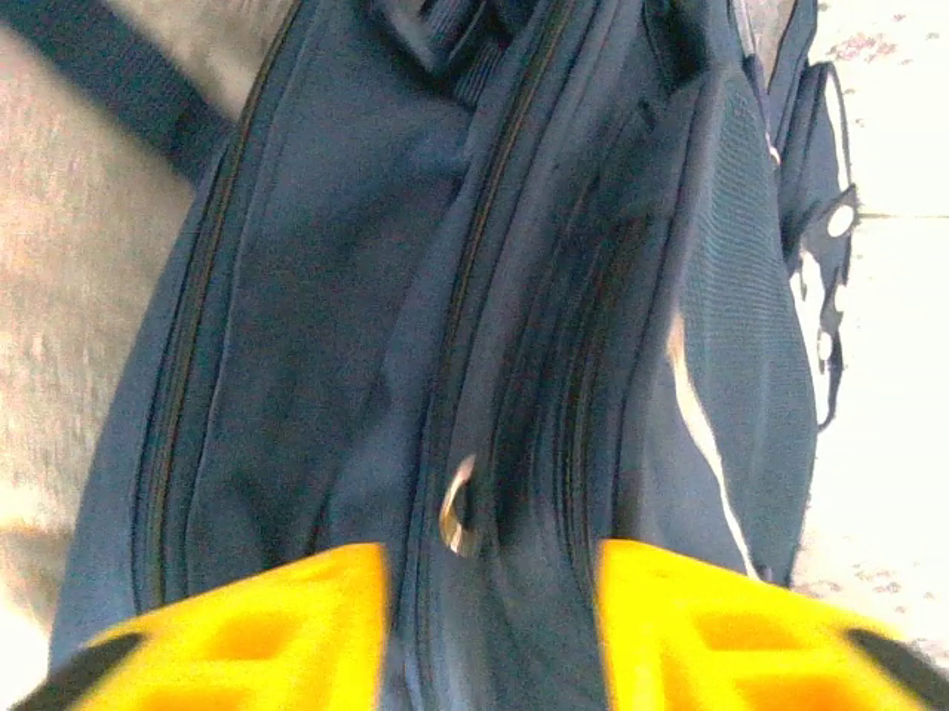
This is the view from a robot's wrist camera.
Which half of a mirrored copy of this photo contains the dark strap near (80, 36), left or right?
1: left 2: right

2: right

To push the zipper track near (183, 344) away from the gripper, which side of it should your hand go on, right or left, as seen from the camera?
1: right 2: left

1: right

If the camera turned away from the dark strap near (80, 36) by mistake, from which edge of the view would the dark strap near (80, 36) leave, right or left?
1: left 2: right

1: left

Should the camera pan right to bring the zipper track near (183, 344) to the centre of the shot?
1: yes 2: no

2: no

